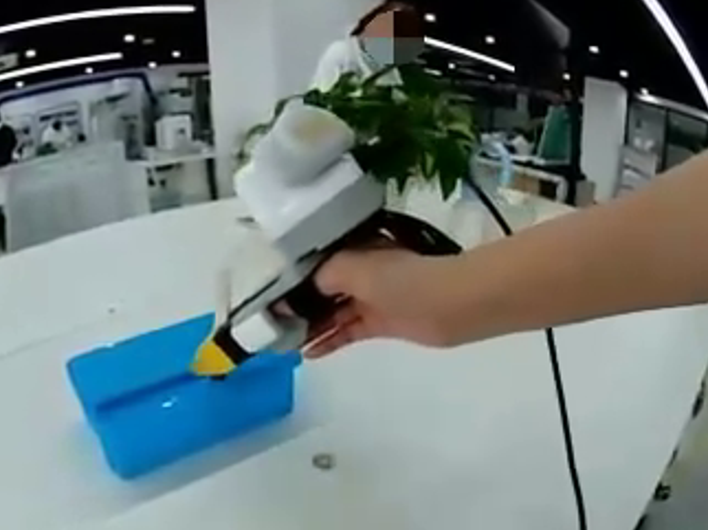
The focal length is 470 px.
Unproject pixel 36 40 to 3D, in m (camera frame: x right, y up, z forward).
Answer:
(-3.155, 2.825, 3.873)

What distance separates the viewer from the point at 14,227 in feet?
4.411

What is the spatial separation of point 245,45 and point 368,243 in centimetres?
344.9

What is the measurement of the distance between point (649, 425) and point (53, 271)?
923mm

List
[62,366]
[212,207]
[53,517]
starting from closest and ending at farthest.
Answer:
[53,517] < [62,366] < [212,207]

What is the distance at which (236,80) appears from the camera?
11.113 ft

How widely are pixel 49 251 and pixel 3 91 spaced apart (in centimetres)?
470.8

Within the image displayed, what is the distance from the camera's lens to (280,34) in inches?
116.33

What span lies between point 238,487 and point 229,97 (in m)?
3.677

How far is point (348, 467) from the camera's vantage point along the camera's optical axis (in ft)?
1.027

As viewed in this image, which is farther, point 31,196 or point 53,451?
point 31,196

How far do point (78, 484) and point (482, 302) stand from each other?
30.3cm

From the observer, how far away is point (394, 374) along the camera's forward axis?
17.32 inches

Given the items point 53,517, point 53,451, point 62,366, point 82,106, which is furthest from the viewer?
point 82,106

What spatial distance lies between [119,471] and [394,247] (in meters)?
0.242

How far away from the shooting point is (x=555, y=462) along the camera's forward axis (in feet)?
1.090

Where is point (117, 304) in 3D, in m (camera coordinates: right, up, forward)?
(-0.318, -0.042, 0.573)

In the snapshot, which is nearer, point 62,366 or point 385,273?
point 385,273

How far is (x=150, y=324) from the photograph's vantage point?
519 mm

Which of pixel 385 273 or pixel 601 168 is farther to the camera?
pixel 601 168

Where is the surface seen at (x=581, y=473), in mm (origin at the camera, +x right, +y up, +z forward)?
(194, -150, 319)

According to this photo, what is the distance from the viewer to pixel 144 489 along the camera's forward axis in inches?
10.67

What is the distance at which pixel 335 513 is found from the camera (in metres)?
0.270
